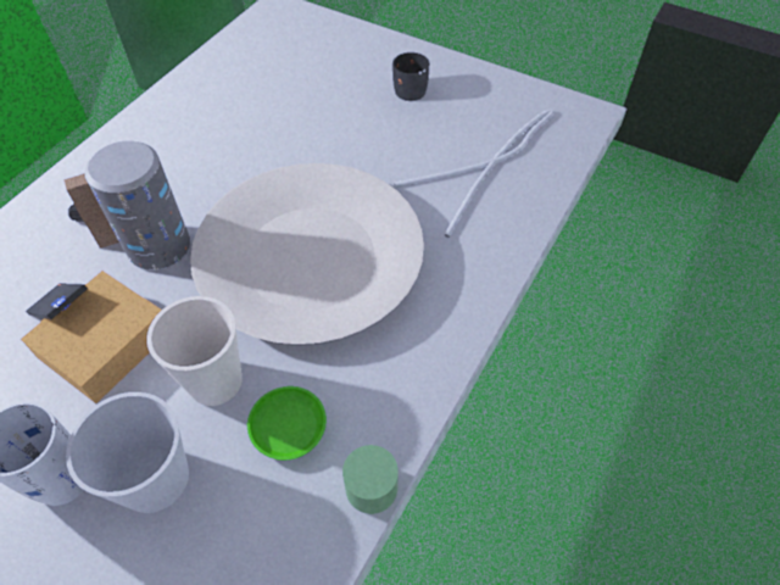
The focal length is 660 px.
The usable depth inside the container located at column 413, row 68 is 3.7 cm.
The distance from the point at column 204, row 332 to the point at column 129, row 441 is 10.9 cm.
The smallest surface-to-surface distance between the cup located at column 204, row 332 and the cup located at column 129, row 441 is 2.3 cm.
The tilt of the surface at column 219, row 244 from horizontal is 25°.
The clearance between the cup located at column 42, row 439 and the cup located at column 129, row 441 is 0.8 cm.
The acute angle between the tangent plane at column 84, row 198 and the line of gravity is 0°.
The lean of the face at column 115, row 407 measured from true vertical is 10°.
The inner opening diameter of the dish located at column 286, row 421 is 6.3 cm.
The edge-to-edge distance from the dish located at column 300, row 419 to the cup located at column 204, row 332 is 2.4 cm.
